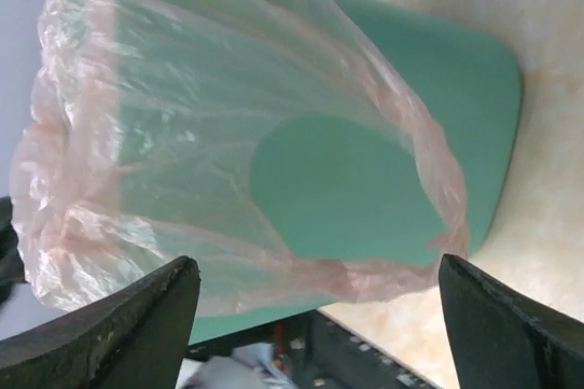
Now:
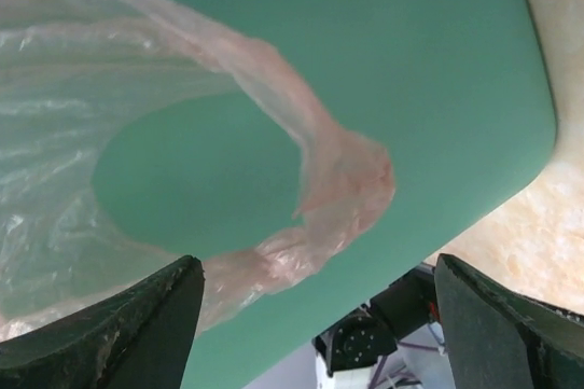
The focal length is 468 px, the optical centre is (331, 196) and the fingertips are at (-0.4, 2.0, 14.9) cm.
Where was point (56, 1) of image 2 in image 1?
out of view
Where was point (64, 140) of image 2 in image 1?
[263, 98]
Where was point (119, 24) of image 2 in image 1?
[334, 42]
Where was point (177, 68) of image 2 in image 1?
[356, 97]
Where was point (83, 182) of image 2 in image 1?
[256, 136]
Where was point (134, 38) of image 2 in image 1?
[335, 55]
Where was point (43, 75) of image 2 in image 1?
[269, 43]
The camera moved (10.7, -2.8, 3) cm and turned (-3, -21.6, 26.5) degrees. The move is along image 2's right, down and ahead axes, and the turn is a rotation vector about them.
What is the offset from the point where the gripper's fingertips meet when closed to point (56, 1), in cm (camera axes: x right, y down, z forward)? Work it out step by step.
Same point in image 1: out of view, so can't triangulate
Depth by eye ≈ 15.3 cm
Right of the camera ≈ -9.1 cm
Down from the camera ≈ -6.5 cm
From the fingertips = (right, down, depth) − fingertips = (-9.1, -6.5, 15.3) − (-0.4, 2.0, 14.9) = (-8.7, -8.5, 0.4) cm
If I closed now, would that point be between the fingertips? no
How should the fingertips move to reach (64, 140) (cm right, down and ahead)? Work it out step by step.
Same point in image 1: (263, 98)
Lens distortion: small
Without the rotation = (263, 98) rotated by (3, 21.6, -26.5) degrees = (392, 73)
Disparity in x = 392 − 64 = 328 px
Pixels from centre = 392 − 331 = 61 px
Depth = (focal length × move right − pixels from centre × move ahead) / disparity = (468 × 10.7 − 61 × 3) / 328 = (5007.6 − 183) / 328 = 4824.6 / 328 = 14.7 cm
Right of the camera = (x − centre x) × depth / focal length = (64 − 331) × 14.7 / 468 = -8.4 cm
Down from the camera = (y − centre y) × depth / focal length = (140 − 196) × 14.7 / 468 = -1.8 cm
From the fingertips = (right, down, depth) − fingertips = (-8.4, -1.8, 14.7) − (-0.4, 2.0, 14.9) = (-8.0, -3.8, -0.2) cm
If I closed now, would that point be between the fingertips? no
